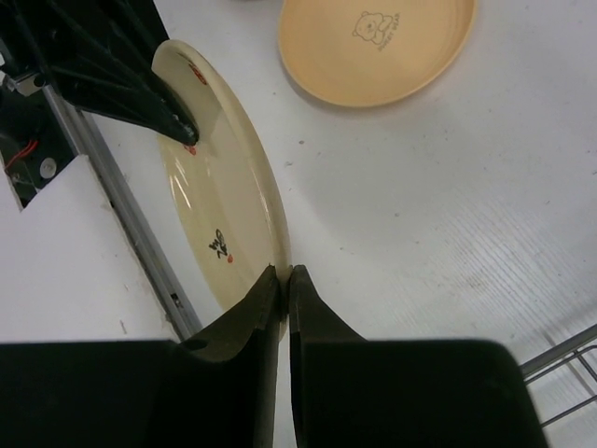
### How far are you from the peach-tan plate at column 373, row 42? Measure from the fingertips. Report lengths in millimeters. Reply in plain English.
329 mm from the fingertips.

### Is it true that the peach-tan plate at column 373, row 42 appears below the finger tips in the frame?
No.

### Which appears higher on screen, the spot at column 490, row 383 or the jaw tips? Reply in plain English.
The jaw tips are higher in the image.

